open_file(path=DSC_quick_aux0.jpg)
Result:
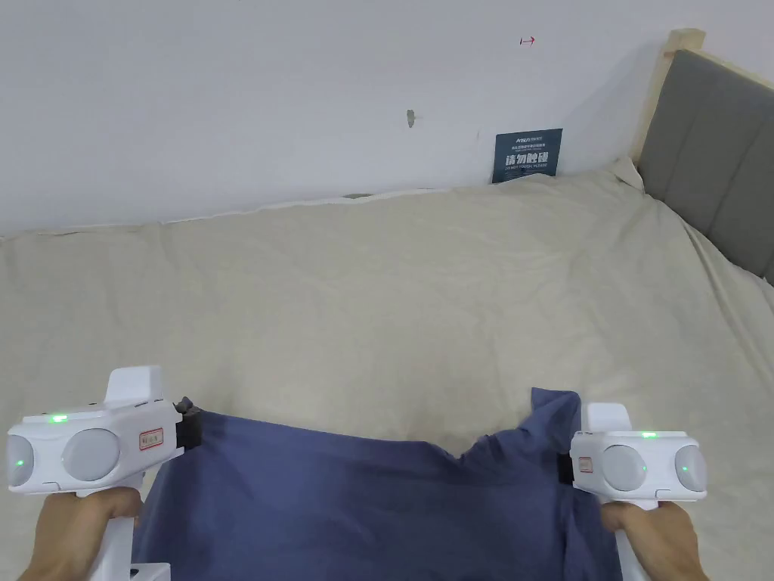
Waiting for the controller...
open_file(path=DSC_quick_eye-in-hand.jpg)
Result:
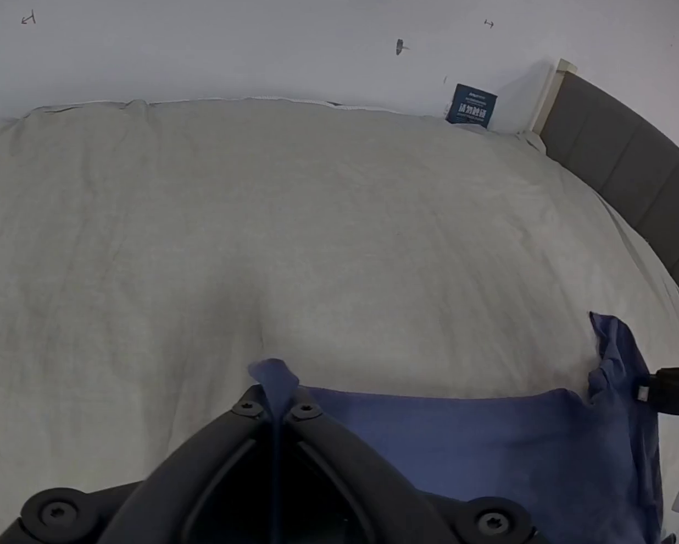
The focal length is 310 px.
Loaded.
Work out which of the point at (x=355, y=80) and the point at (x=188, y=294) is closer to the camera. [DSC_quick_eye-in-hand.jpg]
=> point at (x=188, y=294)
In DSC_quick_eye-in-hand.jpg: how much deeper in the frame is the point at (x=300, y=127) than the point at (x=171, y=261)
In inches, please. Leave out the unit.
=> 10.9
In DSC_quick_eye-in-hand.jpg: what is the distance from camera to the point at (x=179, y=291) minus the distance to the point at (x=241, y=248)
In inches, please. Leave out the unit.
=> -2.2
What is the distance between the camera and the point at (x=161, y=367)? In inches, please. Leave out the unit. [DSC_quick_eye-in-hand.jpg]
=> 8.3
